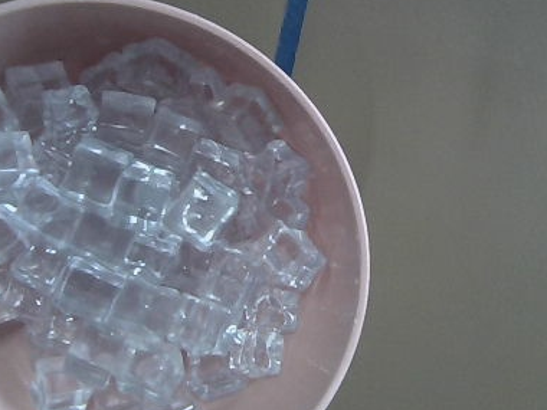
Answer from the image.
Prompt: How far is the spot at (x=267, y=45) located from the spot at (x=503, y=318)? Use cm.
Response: Roughly 18.8 cm.

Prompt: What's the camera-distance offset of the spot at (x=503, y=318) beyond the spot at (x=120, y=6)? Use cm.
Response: Around 11.2 cm, I think.

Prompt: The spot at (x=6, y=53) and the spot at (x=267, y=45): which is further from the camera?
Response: The spot at (x=267, y=45) lies farther out.

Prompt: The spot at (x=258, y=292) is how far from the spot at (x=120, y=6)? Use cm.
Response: Best guess: 13.7 cm.

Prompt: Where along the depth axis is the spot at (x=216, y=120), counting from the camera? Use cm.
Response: Estimated at 28.9 cm.

